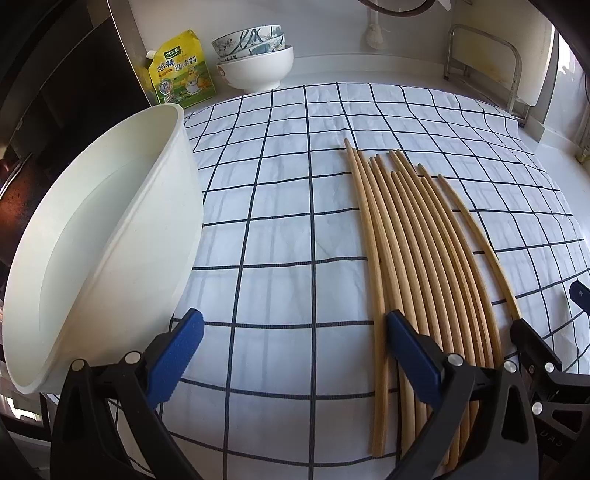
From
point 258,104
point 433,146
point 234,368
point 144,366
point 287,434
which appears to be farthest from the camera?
point 258,104

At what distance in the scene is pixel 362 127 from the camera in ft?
0.70

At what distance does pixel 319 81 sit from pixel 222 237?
1.150 ft

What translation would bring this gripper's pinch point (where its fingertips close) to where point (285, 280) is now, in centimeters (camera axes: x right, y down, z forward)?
(-0.5, -1.5, 0.3)

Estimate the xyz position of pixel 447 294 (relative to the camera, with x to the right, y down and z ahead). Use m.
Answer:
(0.090, 0.028, 0.109)

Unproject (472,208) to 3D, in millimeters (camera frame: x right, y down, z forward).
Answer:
(146, -32, 142)

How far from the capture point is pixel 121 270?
7.1cm

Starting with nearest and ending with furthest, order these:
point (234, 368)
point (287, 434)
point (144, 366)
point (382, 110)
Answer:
point (144, 366) < point (287, 434) < point (234, 368) < point (382, 110)

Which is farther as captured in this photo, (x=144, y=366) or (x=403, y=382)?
(x=403, y=382)

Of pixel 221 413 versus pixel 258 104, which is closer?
pixel 221 413

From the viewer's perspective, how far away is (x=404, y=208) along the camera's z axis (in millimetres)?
148

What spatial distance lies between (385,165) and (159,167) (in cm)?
17.0

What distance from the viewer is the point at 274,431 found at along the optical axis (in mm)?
87

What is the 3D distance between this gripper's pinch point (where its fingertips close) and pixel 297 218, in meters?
0.06

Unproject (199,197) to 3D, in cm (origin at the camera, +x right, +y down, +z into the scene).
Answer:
(-7.0, -3.7, 15.3)

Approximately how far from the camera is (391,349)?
0.10m

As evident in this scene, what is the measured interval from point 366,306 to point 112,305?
0.12 meters

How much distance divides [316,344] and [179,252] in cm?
9.1

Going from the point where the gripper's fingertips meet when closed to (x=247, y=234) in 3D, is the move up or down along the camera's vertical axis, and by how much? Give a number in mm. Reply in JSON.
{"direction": "up", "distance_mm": 44}

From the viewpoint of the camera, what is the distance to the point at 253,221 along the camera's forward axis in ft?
0.54

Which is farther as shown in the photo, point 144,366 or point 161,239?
point 161,239

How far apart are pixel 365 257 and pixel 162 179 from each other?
119 mm

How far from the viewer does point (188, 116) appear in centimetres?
29.7

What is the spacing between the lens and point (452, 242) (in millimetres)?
128

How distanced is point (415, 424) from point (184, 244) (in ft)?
0.53

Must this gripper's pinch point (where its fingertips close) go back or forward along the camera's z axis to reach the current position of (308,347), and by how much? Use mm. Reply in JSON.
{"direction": "back", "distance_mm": 20}

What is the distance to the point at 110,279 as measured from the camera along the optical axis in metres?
0.07
